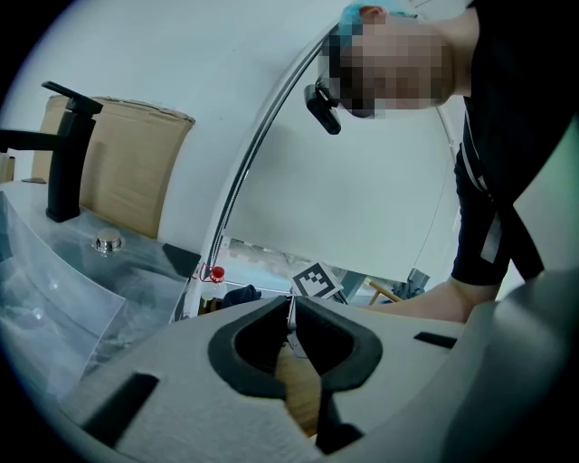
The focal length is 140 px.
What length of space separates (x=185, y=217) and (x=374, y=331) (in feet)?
0.90

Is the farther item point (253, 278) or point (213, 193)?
point (253, 278)

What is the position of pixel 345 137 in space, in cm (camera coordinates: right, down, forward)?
(22.4, -38.4, 47.6)

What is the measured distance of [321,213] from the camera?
1.752ft

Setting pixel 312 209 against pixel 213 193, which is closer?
pixel 213 193

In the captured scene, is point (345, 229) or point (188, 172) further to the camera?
point (345, 229)

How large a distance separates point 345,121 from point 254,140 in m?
0.39

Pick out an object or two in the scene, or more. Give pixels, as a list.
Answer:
- black tap (69,155)

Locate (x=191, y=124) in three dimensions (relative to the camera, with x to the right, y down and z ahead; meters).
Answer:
(-0.155, -0.166, 0.152)

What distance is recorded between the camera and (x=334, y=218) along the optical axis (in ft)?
1.84

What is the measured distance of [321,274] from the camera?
210 millimetres

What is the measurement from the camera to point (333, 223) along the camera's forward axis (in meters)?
0.57

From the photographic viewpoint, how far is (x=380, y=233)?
70.9 cm

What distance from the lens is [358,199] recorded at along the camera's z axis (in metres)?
0.58

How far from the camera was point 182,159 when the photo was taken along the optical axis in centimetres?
16.9

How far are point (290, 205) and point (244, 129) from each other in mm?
312

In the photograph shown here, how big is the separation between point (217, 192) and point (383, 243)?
2.923 ft

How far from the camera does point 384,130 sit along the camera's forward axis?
1.759 feet
